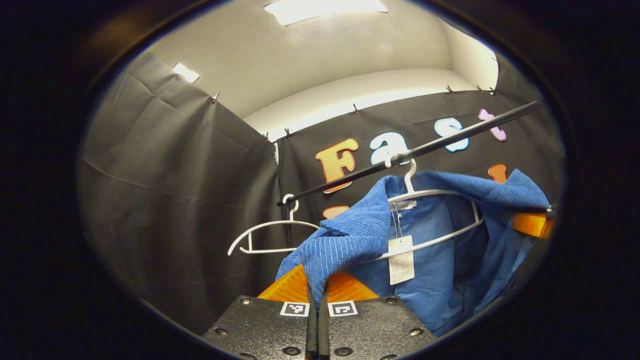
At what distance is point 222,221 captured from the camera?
22.03 inches

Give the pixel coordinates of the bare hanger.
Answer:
(265,235)

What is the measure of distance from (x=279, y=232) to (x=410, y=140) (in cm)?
94.2

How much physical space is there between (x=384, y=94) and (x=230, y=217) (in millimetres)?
1960

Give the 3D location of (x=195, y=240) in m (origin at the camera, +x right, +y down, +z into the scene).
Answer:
(-0.439, 0.237, 0.407)

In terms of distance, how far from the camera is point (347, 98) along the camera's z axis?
1711mm

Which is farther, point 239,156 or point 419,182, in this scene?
point 239,156

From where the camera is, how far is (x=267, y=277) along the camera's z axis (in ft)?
2.071

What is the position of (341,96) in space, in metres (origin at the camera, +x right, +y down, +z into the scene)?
(0.285, -1.254, 1.769)

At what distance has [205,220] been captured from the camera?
48.2 centimetres

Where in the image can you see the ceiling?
(310, 54)

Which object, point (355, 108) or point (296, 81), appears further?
point (296, 81)

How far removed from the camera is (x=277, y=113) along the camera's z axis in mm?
2082

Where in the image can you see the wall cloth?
[165, 190]

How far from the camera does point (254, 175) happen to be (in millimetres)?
864

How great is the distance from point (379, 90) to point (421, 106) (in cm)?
103.5

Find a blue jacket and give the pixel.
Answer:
(350, 240)

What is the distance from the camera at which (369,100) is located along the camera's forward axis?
1.540 metres

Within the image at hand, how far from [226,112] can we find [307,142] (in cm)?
59.1

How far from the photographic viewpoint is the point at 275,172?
1.082 m

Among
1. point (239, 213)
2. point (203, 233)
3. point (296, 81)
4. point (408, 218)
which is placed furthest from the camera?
point (296, 81)
